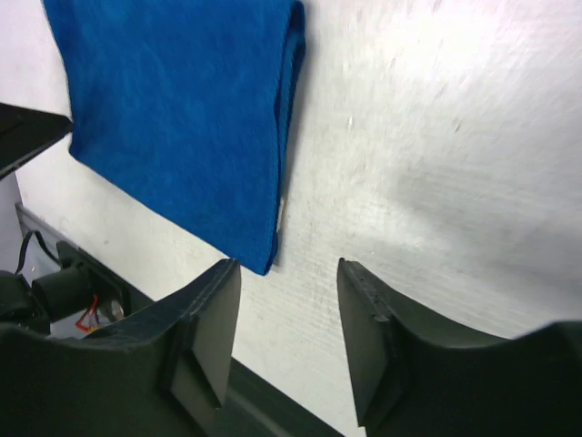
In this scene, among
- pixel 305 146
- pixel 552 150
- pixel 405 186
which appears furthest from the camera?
pixel 305 146

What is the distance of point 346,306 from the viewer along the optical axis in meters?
0.129

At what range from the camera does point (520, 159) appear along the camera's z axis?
0.470ft

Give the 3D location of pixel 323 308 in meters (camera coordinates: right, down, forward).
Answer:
(0.022, 0.059, 0.234)

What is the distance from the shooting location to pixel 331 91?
0.623 feet

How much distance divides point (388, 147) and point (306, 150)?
0.168 ft

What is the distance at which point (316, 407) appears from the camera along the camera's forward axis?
26.3 centimetres

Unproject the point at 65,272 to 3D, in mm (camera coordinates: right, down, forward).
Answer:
(-295, 73, 466)

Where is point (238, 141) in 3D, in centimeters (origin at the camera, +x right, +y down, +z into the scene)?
(-3.3, -4.9, 23.4)

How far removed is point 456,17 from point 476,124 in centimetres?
4.4

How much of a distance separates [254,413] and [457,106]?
29.9 centimetres

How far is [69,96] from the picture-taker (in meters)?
0.376

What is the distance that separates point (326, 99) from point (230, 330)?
0.427 feet

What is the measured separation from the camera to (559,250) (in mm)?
142

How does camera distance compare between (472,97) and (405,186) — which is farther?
(405,186)

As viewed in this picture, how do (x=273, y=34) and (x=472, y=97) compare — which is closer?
(x=472, y=97)

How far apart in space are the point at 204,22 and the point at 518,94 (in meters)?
0.181

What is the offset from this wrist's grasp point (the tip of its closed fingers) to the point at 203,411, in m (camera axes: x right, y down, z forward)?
(-0.019, 0.030, -0.060)

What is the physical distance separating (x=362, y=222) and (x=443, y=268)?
0.048 meters

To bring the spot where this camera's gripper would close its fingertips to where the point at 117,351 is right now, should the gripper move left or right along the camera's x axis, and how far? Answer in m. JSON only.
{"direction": "left", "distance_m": 0.019}

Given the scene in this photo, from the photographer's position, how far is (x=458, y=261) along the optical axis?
170mm

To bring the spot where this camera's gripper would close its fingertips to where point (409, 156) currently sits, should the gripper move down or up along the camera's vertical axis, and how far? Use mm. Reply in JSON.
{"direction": "up", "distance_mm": 48}

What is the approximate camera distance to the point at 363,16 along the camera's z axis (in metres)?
0.169

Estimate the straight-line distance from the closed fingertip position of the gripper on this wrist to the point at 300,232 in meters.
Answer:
0.082

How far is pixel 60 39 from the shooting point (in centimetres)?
34.3

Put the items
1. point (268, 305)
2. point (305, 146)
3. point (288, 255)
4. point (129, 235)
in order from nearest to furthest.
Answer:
point (305, 146)
point (288, 255)
point (268, 305)
point (129, 235)

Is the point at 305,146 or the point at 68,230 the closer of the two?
the point at 305,146
